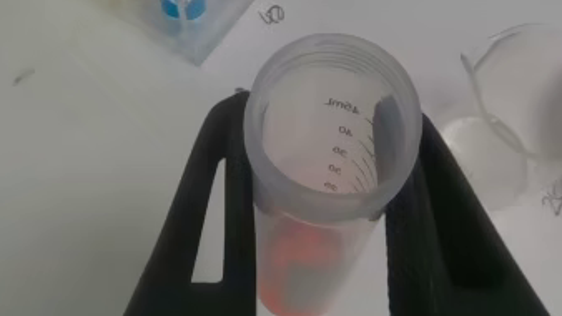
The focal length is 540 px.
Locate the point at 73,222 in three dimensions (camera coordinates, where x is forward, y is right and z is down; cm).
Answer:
(34.4, -13.2, 4.1)

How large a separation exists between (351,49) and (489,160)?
290mm

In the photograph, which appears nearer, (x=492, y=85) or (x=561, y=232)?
(x=561, y=232)

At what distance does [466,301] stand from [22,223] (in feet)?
1.074

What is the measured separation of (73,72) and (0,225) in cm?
11.5

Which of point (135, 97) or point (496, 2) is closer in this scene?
point (135, 97)

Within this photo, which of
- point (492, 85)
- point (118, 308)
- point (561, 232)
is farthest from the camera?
point (492, 85)

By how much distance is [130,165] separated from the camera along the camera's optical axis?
35.8 centimetres

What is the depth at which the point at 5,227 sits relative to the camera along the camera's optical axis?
342 mm

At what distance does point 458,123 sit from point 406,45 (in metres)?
0.070

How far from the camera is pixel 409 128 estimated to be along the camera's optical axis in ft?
0.325

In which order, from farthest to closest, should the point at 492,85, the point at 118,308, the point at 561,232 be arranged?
1. the point at 492,85
2. the point at 561,232
3. the point at 118,308

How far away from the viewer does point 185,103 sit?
37.4 cm

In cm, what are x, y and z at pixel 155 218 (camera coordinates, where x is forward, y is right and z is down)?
(34.6, -8.0, 3.9)

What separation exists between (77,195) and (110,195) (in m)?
0.022

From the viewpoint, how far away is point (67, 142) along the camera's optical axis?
36.2 cm

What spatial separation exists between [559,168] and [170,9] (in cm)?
28.0

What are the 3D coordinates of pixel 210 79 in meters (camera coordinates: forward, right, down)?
(0.381, -0.050, -0.056)

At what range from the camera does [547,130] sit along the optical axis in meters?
0.375

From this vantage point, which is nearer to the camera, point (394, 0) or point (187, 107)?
point (187, 107)

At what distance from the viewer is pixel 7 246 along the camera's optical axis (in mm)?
337

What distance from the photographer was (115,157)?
359mm

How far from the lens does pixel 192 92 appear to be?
1.239ft
